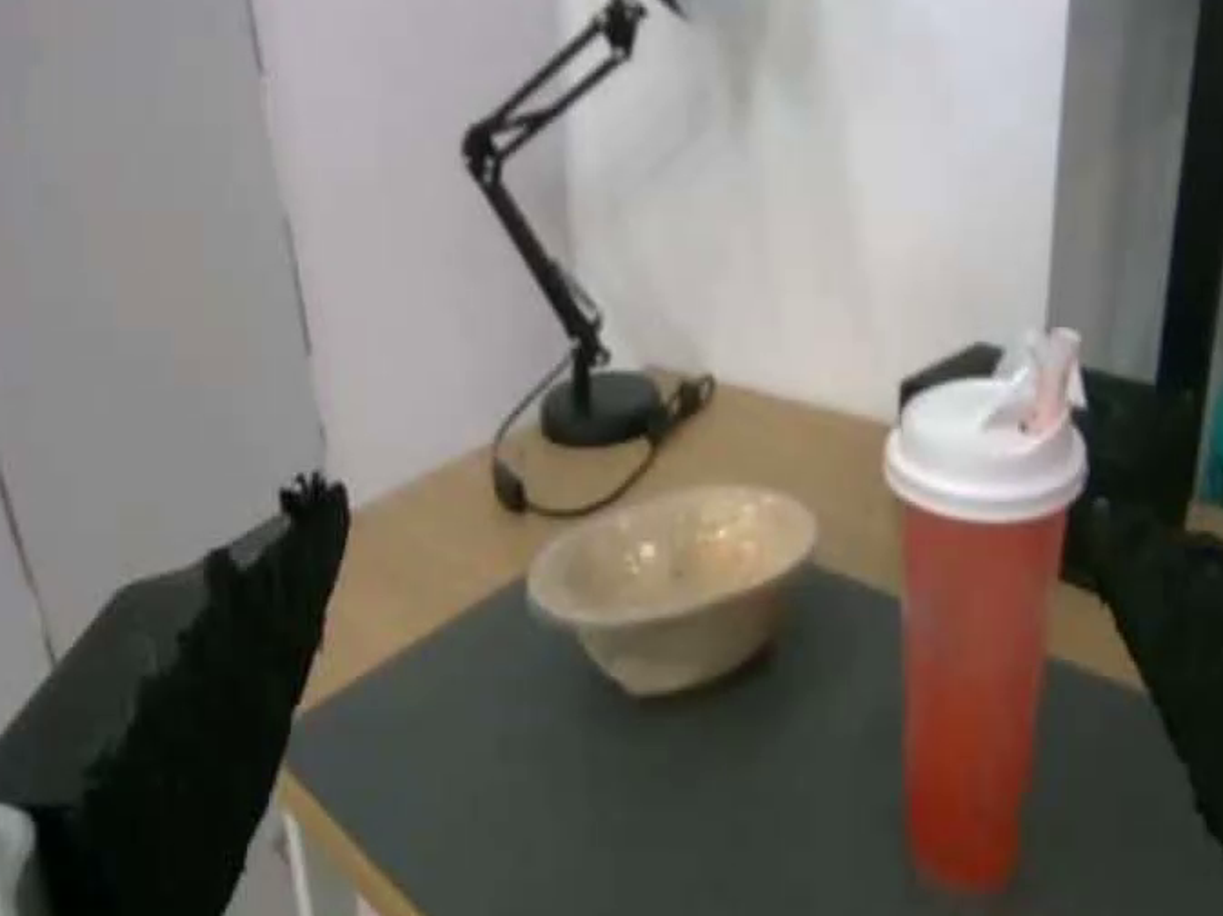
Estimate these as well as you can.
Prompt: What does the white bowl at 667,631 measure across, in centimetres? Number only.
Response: 18.1

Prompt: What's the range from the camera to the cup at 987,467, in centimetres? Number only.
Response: 38.6

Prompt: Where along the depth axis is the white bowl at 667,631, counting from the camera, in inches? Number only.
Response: 22.6

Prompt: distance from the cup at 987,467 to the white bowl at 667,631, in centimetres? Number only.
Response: 24.3

